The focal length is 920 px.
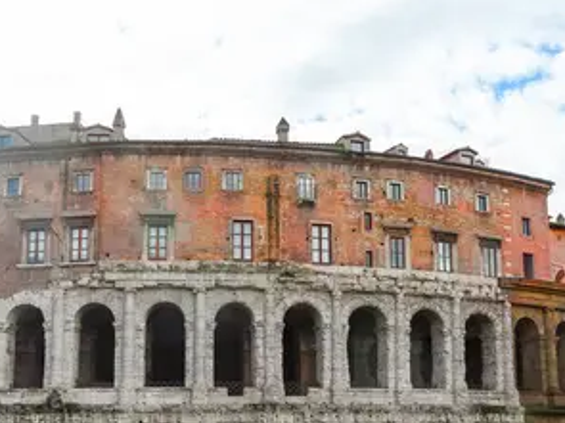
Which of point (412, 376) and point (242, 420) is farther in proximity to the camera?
point (412, 376)

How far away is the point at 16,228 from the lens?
1492 inches

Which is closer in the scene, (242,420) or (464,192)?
(242,420)

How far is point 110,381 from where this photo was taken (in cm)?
3920

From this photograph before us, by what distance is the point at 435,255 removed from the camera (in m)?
40.6

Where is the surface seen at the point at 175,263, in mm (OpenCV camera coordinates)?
(-4310, 2078, 36816)

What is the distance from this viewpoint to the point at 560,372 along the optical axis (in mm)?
44881

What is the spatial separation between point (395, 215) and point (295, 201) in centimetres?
454

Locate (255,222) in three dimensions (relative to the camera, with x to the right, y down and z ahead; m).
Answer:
(-1.11, 0.48, 37.98)

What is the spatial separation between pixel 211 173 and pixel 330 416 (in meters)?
11.0

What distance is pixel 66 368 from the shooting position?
35.9m

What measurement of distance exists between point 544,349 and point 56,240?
2270cm

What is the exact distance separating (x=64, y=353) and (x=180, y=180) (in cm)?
843

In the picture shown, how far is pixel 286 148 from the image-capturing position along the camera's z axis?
39.0m

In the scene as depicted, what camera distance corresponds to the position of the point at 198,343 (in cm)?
3613

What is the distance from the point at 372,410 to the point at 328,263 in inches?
249

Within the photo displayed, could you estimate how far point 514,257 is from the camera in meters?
42.9

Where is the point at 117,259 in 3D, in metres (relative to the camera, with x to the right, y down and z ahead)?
(-6.64, 1.93, 36.87)

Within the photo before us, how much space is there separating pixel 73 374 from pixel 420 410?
14.3m

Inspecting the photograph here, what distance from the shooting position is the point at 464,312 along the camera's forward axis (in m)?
40.5
